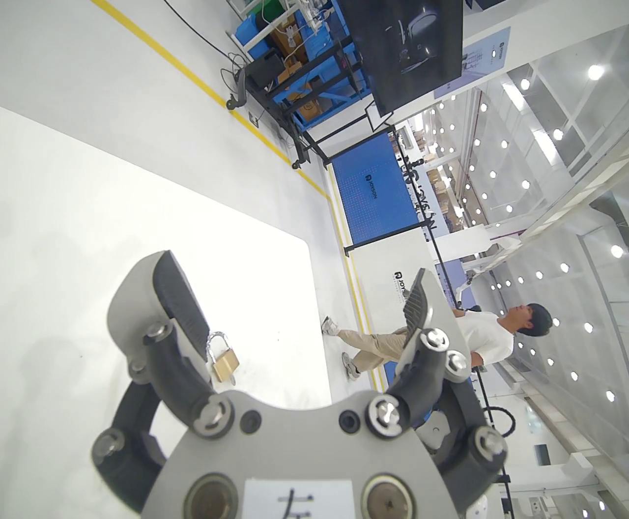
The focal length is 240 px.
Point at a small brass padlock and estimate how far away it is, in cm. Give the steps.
Pixel: (226, 364)
Opposite edges: (212, 363), (234, 353)
Apparent span = √((234 − 212)² + (363 − 353)²) = 24 px
Real span ≈ 4.1 cm
Distance = focal length × real span / apparent span = 240 × 4.1 / 24 = 41.0 cm
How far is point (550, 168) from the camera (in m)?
3.256
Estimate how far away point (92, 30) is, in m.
0.991
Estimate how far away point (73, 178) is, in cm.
26.9
